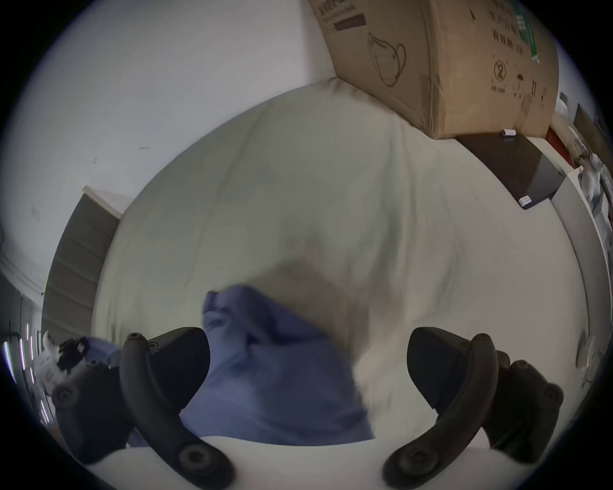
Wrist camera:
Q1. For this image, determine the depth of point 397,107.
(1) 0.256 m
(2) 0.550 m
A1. 1

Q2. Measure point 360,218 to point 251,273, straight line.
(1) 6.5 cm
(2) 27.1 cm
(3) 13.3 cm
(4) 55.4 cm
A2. 3

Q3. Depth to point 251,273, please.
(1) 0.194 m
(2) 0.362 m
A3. 1

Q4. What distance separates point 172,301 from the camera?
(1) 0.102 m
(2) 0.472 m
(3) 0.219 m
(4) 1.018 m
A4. 3

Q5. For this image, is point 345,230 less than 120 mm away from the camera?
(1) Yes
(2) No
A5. 2

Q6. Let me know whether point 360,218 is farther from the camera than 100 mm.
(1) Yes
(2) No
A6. 1

